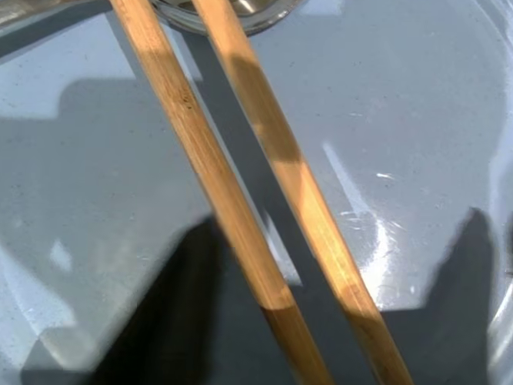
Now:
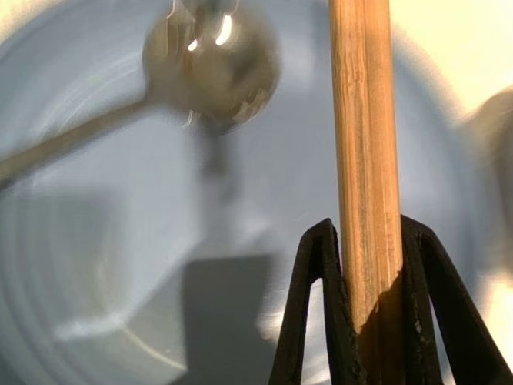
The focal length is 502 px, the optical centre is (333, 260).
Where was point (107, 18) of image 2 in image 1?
out of view
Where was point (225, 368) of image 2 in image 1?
out of view
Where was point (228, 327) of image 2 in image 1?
[240, 334]
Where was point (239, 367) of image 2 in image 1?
out of view
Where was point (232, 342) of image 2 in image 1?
[245, 356]
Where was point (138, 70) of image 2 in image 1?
out of view
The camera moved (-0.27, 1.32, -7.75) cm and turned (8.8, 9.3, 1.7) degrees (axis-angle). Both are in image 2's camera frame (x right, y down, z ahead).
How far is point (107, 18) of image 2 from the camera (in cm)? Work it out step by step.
Same point in image 1: out of view, so can't triangulate
Estimated depth ≈ 19.1 cm
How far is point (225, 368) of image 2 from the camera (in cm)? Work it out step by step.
Same point in image 1: out of view, so can't triangulate
Estimated depth ≈ 19.6 cm
